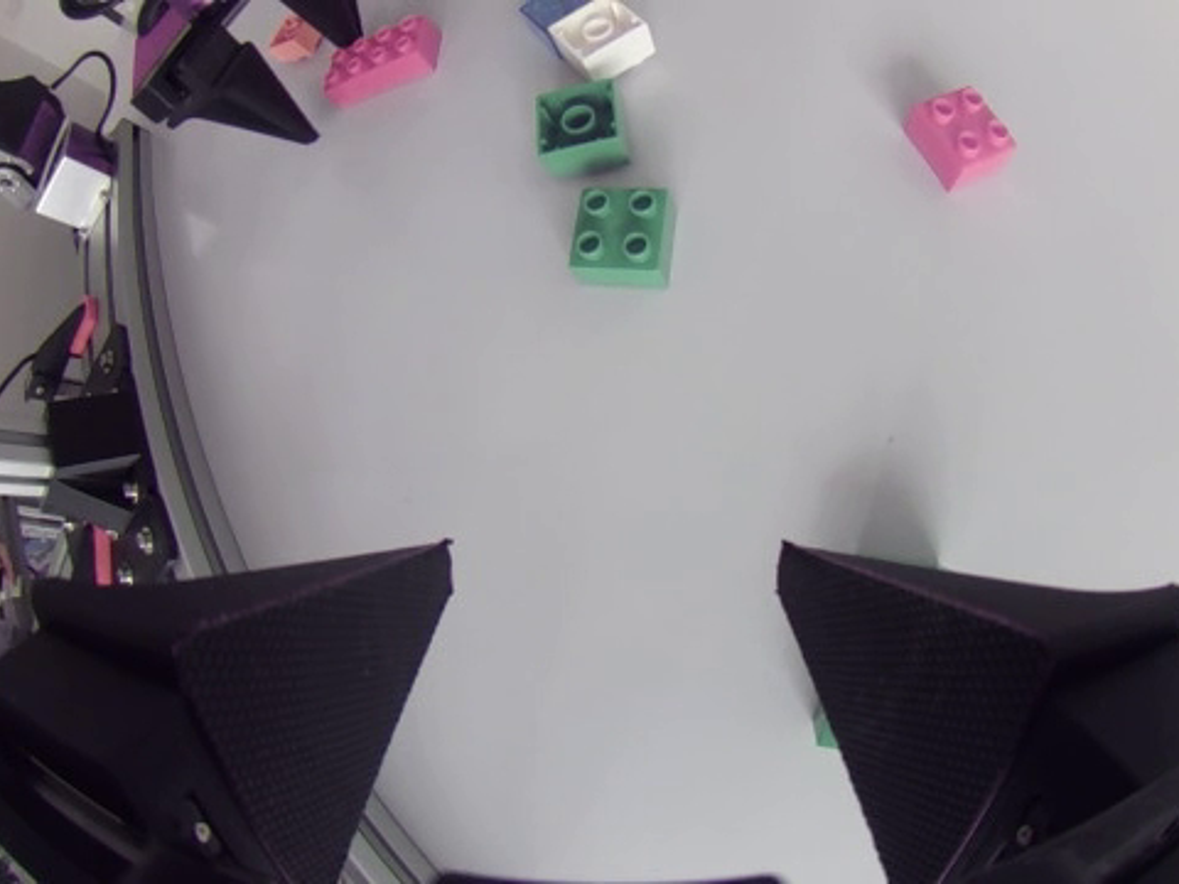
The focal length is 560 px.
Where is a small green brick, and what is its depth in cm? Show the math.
Position in the image: (625, 232)
Endpoints: (577, 233), (672, 239)
Span in pixels = sqrt((672 - 577)**2 + (239 - 233)**2) = 95 px
Physical span ~ 3.2 cm
Depth = focal length * physical span / span in pixels = 560 * 3.2 / 95 = 18.9 cm
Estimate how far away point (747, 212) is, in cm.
19.1
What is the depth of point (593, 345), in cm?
19.9
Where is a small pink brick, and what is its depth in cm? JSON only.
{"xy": [956, 133], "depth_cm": 15.6}
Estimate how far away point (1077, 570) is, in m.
0.147
